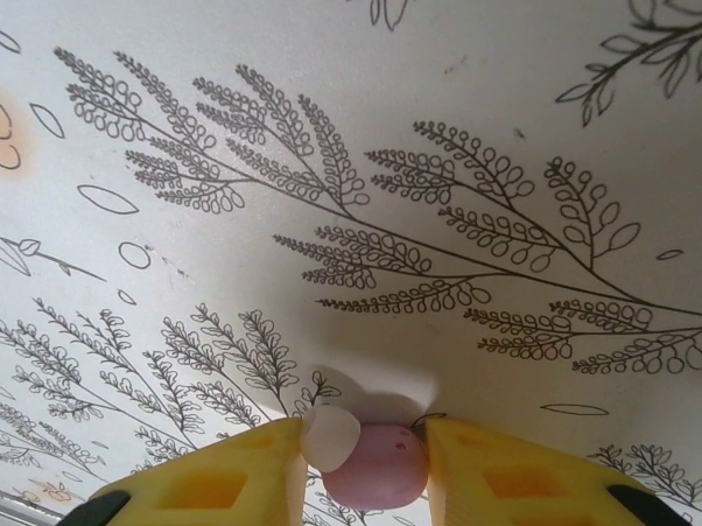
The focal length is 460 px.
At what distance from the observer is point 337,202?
70 millimetres

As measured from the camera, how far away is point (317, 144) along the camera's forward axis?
0.216 ft

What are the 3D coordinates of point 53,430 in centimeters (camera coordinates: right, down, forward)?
(-8.4, 4.7, 12.9)

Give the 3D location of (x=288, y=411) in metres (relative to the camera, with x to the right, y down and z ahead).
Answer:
(-0.014, 0.032, 0.099)

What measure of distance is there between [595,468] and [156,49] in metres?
0.088

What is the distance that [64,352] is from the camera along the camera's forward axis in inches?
4.24

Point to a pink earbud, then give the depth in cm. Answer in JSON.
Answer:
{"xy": [380, 463], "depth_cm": 8.6}

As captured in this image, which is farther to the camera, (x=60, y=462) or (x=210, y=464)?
(x=60, y=462)

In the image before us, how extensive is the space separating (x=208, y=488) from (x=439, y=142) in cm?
6.3

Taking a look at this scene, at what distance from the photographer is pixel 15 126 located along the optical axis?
77 millimetres

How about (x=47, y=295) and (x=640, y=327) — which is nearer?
(x=640, y=327)

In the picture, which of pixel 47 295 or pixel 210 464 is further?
pixel 47 295

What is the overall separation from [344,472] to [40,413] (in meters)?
0.092

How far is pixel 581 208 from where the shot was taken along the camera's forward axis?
61 millimetres

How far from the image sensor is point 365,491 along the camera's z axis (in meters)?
0.087

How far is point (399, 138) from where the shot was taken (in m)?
0.062

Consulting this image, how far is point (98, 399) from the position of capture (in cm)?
11.5
